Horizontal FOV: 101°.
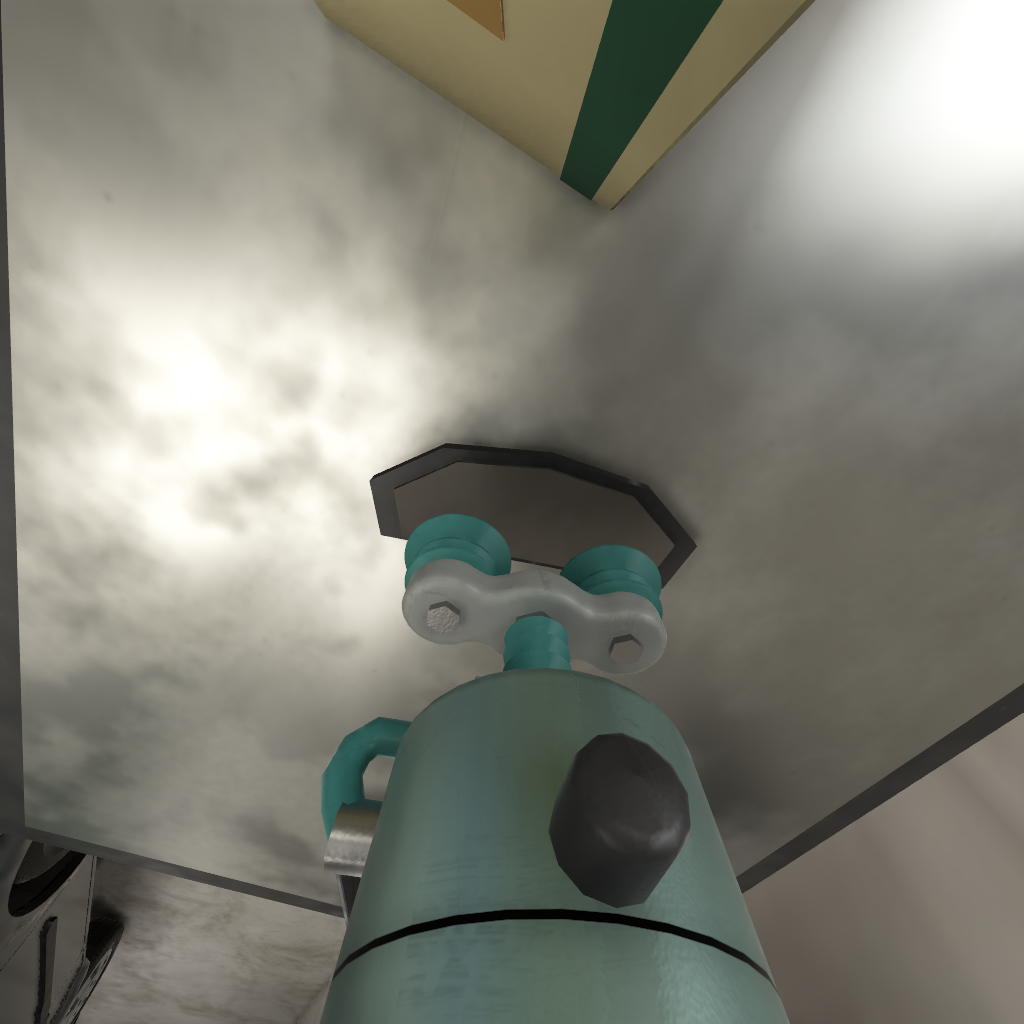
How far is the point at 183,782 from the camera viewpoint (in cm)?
26.0

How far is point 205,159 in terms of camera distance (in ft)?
0.41

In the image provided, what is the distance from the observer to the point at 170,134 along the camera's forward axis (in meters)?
0.12

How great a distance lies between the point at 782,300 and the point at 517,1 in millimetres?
115

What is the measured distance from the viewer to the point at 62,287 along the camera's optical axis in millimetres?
140

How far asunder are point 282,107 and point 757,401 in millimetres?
172

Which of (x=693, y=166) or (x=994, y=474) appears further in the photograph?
(x=994, y=474)

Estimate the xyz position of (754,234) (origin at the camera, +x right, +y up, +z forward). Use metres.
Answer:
(0.074, 0.085, 0.129)

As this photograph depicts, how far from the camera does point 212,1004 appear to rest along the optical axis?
310.1 centimetres

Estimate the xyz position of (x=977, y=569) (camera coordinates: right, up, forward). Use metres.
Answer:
(0.197, -0.024, 0.179)

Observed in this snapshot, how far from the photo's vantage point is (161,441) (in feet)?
0.53

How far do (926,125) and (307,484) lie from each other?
8.85 inches

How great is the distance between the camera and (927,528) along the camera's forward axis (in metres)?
0.17

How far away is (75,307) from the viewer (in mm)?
143

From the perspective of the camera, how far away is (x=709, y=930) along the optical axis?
4.1cm

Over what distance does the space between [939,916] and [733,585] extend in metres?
0.66

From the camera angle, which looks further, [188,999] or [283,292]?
[188,999]

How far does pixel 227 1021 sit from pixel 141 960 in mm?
1101

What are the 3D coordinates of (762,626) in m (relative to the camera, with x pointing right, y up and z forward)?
(0.116, -0.053, 0.196)

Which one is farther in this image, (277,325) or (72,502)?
(72,502)

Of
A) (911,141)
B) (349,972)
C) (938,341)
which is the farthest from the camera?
(938,341)

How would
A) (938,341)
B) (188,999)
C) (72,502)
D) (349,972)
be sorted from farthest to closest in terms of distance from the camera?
1. (188,999)
2. (72,502)
3. (938,341)
4. (349,972)

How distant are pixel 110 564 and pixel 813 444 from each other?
29.7 cm
